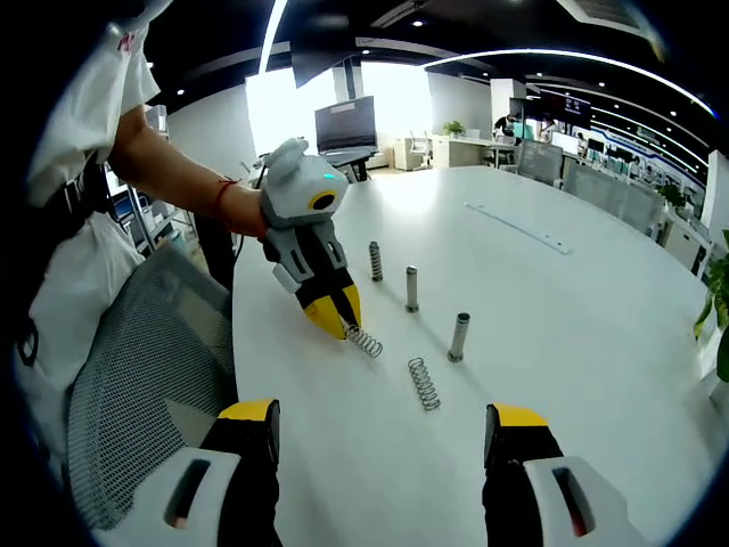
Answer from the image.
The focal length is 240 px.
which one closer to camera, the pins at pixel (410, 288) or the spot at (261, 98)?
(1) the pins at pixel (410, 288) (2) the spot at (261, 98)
1
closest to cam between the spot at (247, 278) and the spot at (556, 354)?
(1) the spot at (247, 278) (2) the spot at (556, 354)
2
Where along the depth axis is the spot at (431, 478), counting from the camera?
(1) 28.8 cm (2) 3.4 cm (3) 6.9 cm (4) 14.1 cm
4
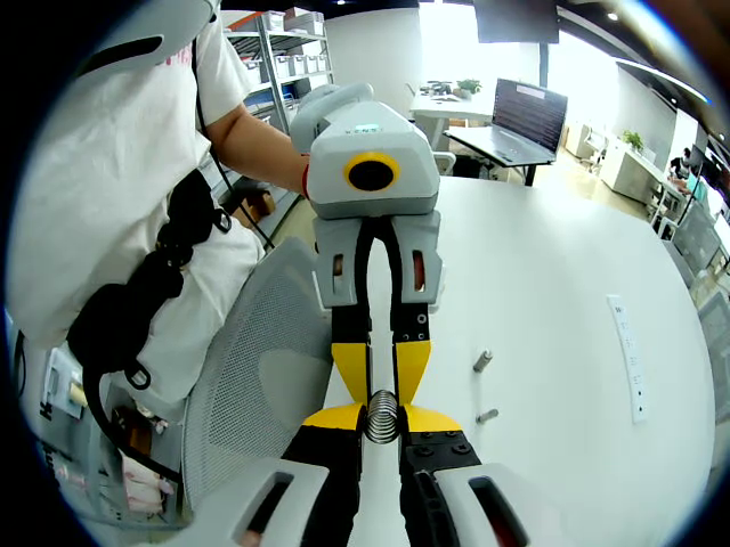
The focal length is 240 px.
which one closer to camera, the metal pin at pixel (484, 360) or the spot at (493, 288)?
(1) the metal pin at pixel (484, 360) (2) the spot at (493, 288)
1
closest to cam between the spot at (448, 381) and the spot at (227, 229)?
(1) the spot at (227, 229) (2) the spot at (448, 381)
1
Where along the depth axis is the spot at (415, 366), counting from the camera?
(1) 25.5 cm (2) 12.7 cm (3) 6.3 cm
2
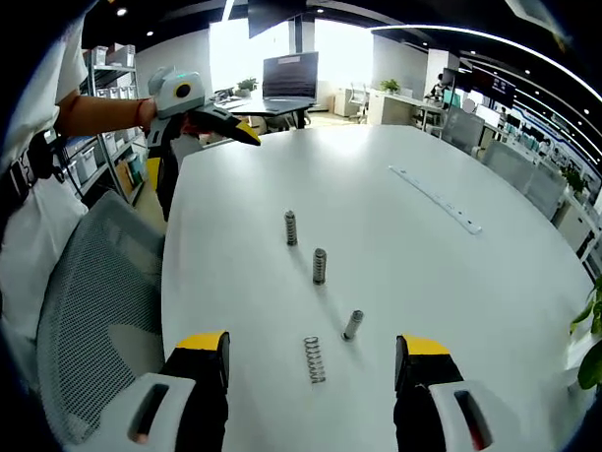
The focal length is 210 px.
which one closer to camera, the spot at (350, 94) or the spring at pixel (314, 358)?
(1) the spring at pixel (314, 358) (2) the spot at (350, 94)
1
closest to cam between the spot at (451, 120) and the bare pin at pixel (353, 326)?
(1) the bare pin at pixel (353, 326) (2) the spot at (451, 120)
1
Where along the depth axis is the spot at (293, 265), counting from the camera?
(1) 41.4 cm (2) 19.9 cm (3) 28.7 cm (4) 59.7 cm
3
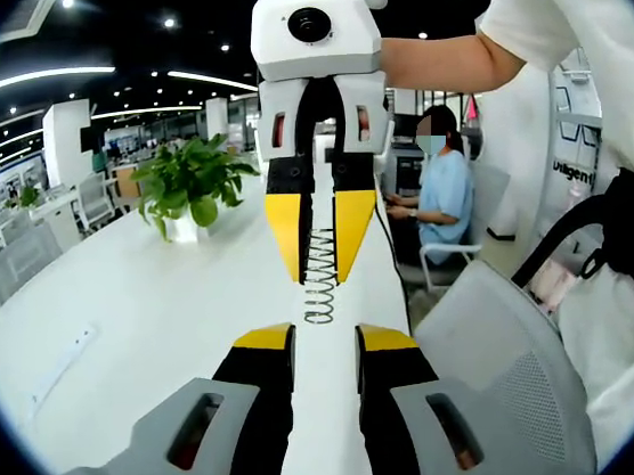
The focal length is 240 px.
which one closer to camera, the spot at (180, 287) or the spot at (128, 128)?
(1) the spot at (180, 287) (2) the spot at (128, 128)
1
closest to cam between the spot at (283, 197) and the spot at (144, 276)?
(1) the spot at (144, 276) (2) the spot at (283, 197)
2
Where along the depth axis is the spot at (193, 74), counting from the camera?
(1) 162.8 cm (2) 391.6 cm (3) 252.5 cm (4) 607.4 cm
2
